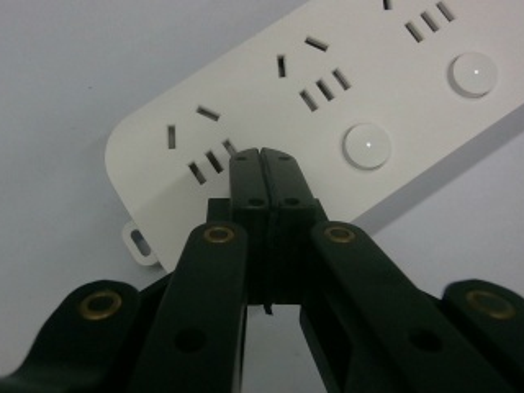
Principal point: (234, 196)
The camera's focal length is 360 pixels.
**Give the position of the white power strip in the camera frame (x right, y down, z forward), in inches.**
(1.7, -1.4, 4.5)

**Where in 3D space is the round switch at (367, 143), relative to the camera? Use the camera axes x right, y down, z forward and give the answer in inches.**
(1.6, -0.7, 4.4)

